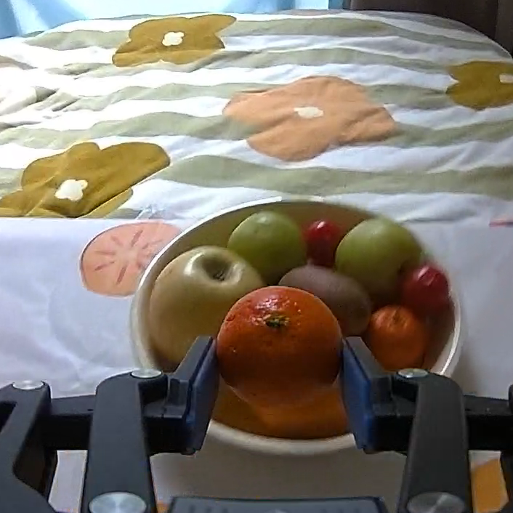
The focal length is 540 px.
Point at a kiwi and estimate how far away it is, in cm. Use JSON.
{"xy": [341, 294], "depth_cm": 30.2}
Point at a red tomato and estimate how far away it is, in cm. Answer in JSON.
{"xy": [422, 288], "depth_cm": 31.3}
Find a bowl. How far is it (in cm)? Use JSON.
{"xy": [213, 232], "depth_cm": 38.4}
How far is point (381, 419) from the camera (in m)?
0.098
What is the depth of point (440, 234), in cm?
42.0
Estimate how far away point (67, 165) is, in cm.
84.9
